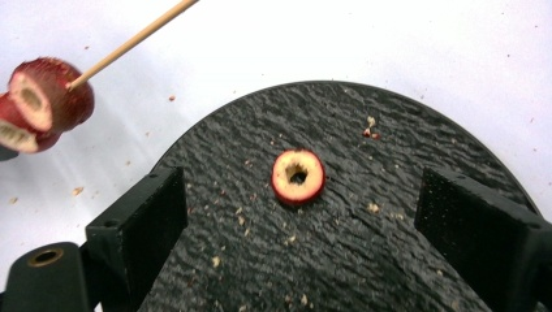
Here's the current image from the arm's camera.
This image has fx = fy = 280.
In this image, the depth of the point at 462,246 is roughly 76 mm.
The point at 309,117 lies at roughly 167 mm from the camera.
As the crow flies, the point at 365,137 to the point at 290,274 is 85 mm.
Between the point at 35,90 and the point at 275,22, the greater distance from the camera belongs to the point at 275,22.
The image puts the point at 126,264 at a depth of 62 mm.
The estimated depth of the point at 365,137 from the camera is 159 mm.
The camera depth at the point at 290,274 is 146 mm.
